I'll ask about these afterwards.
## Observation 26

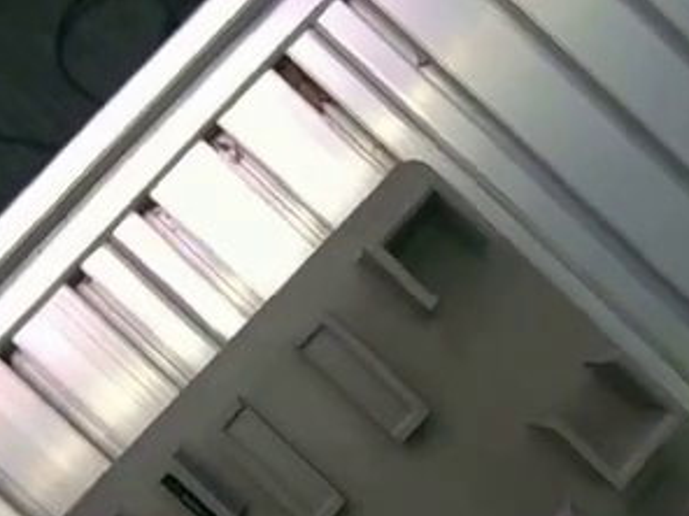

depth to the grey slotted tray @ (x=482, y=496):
14.0in
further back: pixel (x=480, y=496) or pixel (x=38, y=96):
pixel (x=38, y=96)
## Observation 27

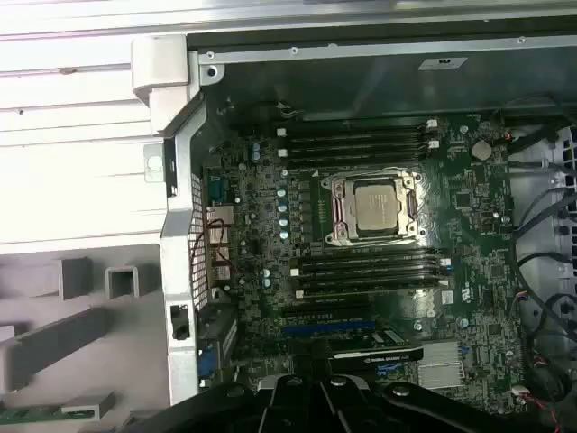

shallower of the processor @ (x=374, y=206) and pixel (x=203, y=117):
pixel (x=203, y=117)
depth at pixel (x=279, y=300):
13.9in
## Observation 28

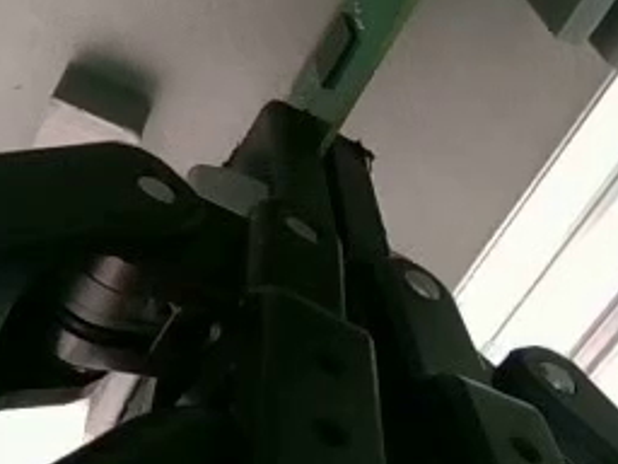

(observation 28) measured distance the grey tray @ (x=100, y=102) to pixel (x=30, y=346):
2.9in
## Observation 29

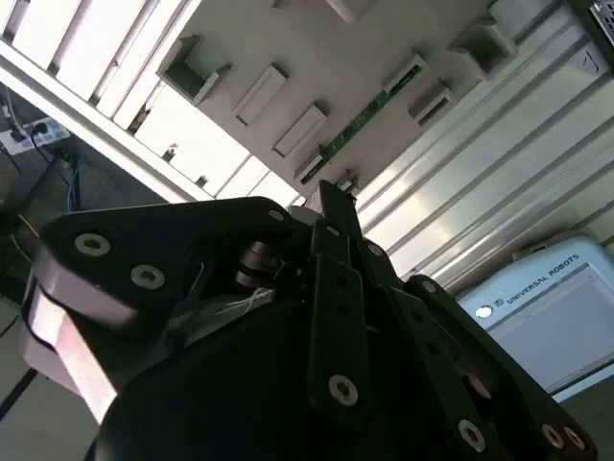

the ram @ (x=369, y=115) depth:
12.7in
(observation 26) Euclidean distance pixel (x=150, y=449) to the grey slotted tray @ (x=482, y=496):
5.2in
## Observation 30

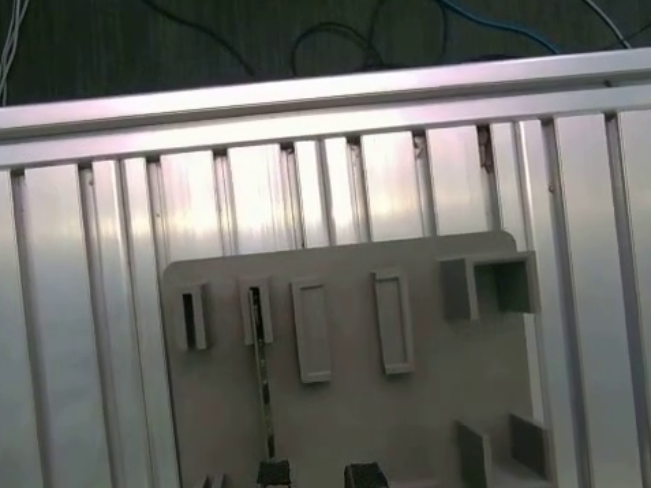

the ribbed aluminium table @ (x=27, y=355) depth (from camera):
11.8in
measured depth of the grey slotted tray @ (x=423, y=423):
12.3in
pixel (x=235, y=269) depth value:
12.1in
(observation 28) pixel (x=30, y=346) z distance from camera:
4.2in
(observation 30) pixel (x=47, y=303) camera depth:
12.0in
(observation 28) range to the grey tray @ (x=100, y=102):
6.7in
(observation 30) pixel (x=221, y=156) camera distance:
12.9in
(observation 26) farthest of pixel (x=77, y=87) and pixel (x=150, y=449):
pixel (x=77, y=87)
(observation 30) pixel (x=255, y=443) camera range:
11.9in
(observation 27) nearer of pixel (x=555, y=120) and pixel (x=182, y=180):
pixel (x=182, y=180)
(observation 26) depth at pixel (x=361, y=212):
14.5in
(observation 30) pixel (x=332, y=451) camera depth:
12.0in
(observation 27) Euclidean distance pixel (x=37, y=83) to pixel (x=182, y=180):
11.1in
